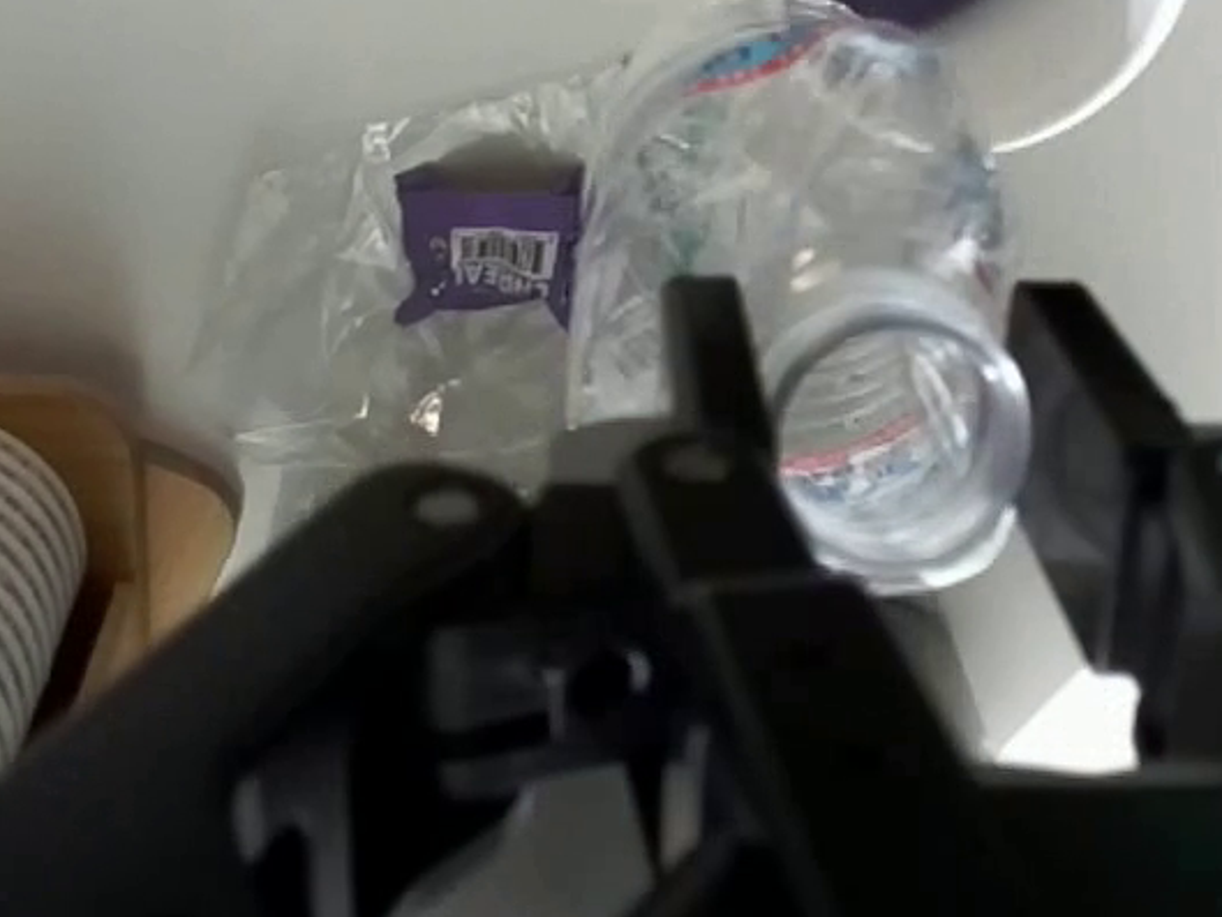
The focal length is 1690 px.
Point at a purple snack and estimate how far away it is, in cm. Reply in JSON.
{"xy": [493, 234], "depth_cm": 47.6}
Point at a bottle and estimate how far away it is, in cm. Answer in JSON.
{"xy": [842, 158], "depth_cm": 19.2}
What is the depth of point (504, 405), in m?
0.519
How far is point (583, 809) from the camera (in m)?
0.470
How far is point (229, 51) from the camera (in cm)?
47.4
